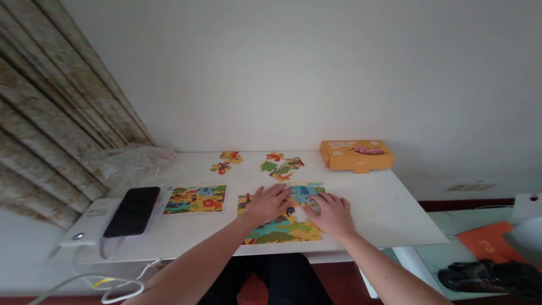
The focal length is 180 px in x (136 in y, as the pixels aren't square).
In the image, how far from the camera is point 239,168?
63.7 cm

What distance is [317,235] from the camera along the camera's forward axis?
0.41 m

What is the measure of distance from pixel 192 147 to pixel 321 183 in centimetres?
51.0

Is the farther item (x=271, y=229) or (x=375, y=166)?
(x=375, y=166)

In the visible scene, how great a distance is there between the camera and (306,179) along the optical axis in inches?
22.85

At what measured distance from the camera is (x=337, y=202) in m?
0.46

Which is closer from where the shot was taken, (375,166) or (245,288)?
(375,166)

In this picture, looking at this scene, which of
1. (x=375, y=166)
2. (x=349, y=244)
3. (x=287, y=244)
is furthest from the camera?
(x=375, y=166)

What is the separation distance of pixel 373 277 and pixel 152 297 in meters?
0.34

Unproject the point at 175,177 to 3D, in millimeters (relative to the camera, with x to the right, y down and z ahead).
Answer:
(-301, 111, 592)

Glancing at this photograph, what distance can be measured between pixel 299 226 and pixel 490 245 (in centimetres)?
69.8

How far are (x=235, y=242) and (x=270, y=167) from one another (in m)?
0.35

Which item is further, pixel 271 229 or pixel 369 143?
pixel 369 143

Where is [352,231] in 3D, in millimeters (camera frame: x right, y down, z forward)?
(182, 234, 375)

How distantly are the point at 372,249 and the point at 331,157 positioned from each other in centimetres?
36.6

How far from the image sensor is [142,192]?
1.689 ft

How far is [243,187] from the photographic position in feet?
1.82

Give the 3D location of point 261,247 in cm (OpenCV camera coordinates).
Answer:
(-2.1, 28.9, 39.2)

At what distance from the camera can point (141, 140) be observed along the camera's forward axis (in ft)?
2.14

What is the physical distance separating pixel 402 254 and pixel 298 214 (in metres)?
0.52

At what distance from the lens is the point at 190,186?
0.56 m

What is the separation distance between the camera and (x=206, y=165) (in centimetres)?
64.9

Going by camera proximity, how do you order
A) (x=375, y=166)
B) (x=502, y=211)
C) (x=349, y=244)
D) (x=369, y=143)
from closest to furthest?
(x=349, y=244), (x=375, y=166), (x=369, y=143), (x=502, y=211)
